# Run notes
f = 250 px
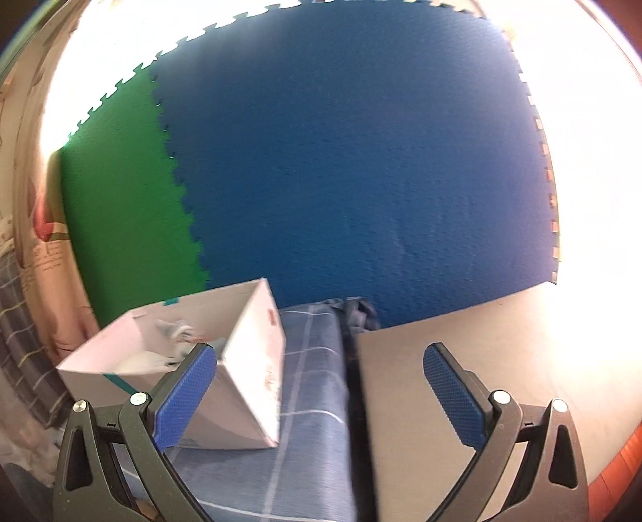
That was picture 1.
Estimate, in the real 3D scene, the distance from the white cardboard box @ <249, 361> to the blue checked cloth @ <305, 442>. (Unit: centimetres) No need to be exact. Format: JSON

{"answer_cm": 10}

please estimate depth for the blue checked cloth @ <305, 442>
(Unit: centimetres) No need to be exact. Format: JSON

{"answer_cm": 20}

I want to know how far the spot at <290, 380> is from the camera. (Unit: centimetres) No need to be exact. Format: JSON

{"answer_cm": 30}

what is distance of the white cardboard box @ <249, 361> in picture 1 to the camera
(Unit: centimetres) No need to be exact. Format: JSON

{"answer_cm": 22}

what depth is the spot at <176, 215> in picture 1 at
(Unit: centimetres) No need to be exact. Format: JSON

{"answer_cm": 54}

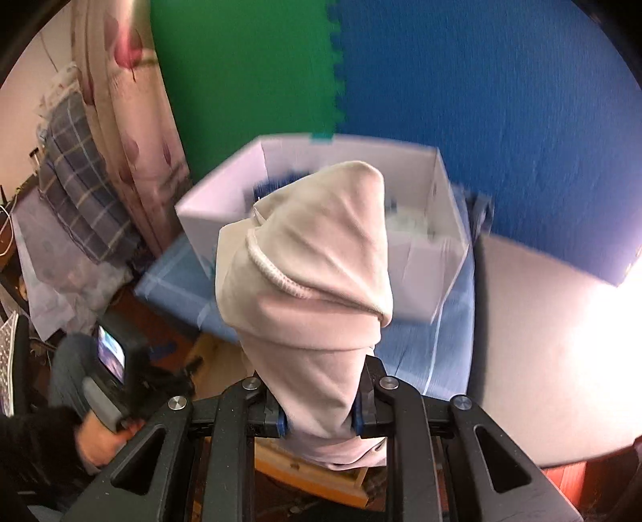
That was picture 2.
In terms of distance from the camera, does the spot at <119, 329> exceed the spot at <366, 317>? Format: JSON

{"answer": true}

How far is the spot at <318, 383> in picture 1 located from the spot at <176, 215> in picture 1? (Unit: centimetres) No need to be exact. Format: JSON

{"answer_cm": 52}

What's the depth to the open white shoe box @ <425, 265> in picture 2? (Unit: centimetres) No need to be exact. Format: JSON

{"answer_cm": 20}

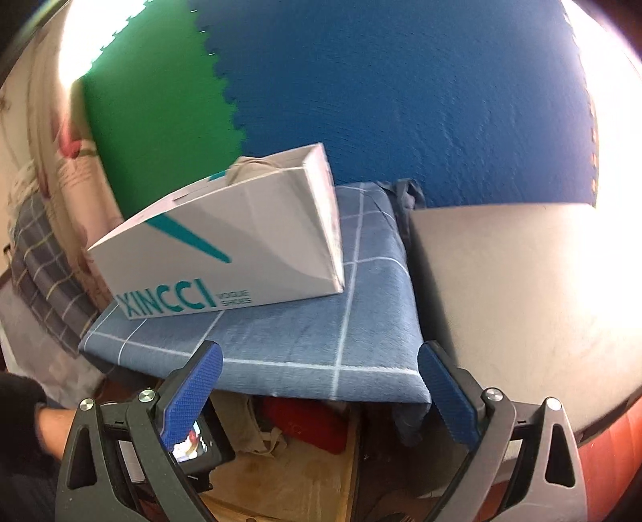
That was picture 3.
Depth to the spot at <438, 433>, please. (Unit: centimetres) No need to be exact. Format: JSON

{"answer_cm": 19}

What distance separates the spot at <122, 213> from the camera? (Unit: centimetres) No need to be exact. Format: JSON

{"answer_cm": 68}

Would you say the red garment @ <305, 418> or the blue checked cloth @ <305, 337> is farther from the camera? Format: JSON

{"answer": "red garment"}

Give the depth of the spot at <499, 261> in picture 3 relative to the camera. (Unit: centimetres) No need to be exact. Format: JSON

{"answer_cm": 24}

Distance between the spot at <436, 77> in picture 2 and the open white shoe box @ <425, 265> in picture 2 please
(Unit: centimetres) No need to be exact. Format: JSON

{"answer_cm": 43}

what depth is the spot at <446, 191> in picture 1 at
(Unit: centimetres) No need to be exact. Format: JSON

{"answer_cm": 48}

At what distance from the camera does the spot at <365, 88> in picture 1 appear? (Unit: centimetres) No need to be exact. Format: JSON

{"answer_cm": 42}

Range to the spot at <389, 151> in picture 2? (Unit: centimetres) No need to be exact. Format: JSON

{"answer_cm": 34}

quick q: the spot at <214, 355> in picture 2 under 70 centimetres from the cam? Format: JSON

{"answer": true}

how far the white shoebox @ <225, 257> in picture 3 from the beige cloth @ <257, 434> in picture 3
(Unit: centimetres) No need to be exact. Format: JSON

{"answer_cm": 24}

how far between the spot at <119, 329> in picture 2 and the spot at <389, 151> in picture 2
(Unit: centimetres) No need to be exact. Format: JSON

{"answer_cm": 42}

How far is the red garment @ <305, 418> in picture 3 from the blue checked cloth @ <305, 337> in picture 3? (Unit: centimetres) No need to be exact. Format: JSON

{"answer_cm": 17}

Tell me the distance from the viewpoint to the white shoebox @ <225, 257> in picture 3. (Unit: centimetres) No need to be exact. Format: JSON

{"answer_cm": 20}

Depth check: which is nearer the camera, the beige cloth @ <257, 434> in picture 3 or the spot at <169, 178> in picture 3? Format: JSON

{"answer": "beige cloth @ <257, 434> in picture 3"}

